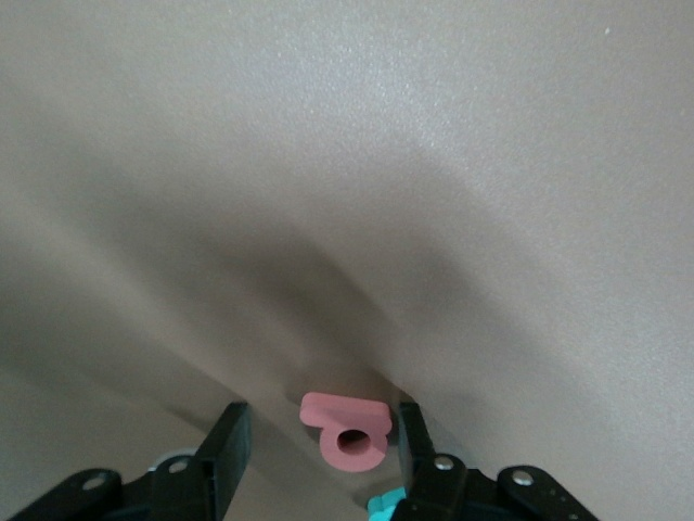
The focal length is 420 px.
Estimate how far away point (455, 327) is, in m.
0.144
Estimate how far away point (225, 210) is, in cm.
13.5
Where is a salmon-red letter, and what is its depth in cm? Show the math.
Location: (337, 410)
Opposite edges: (338, 469), (349, 397)
Size in the image = √((349 − 338)² + (469 − 397)²) = 73 px
Real size ≈ 2.6 cm
Distance = focal length × real size / size in the image = 420 × 2.6 / 73 = 15.0 cm
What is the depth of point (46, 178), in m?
0.132
